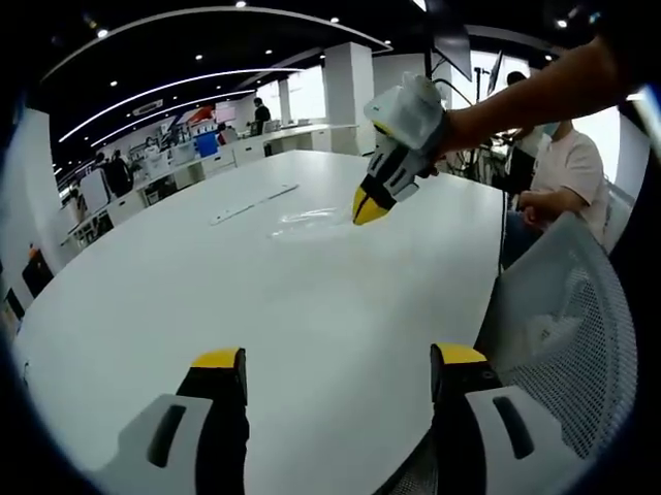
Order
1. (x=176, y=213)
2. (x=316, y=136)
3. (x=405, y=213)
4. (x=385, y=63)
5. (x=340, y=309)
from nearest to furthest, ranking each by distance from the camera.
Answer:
1. (x=340, y=309)
2. (x=405, y=213)
3. (x=176, y=213)
4. (x=316, y=136)
5. (x=385, y=63)

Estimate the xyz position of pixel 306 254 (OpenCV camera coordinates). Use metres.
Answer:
(-0.052, 0.009, 0.374)

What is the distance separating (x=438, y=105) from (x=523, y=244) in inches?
33.50

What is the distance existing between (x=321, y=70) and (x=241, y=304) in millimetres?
6088

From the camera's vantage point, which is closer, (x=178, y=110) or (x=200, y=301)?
(x=200, y=301)

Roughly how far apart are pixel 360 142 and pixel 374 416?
4748mm

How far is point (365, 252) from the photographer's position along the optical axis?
1.204 feet

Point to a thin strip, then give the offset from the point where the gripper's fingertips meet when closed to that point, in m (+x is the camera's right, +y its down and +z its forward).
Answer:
(252,204), offset (-0.235, -0.175, 0.456)

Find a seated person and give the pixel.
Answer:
(559, 176)

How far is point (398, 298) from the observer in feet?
0.913

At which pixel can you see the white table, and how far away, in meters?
[206,289], 0.310 meters

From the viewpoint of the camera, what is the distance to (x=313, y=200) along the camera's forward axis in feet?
1.854

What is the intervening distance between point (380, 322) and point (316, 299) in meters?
0.090

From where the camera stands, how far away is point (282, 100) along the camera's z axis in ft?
17.931

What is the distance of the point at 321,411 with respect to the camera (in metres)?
0.165

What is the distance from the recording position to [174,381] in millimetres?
175

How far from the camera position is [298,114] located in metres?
5.429

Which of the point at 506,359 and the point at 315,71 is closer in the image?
the point at 506,359

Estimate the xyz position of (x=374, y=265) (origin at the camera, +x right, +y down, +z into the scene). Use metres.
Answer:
(0.059, 0.026, 0.338)

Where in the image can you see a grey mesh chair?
[563,331]

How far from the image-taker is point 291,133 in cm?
286.2

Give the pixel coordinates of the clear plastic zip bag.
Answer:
[308, 218]
